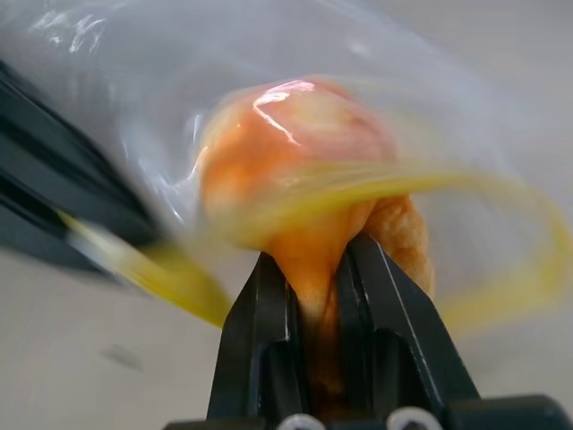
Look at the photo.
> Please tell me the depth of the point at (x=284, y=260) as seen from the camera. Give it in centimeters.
Roughly 6.9 cm
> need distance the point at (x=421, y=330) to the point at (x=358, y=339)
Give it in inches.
Roughly 0.4 in
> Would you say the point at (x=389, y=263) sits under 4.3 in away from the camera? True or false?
True
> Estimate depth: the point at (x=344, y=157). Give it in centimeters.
Roughly 7.2 cm
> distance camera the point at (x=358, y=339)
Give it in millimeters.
Roughly 62 mm
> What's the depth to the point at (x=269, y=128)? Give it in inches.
Roughly 2.9 in
